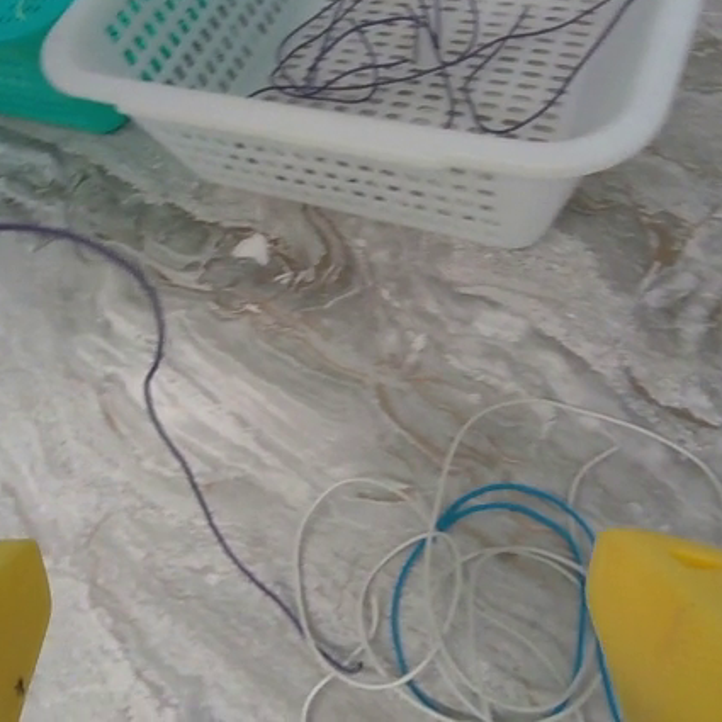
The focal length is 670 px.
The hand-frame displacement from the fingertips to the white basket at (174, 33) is 73 mm left, 58 mm up and 318 mm forward.
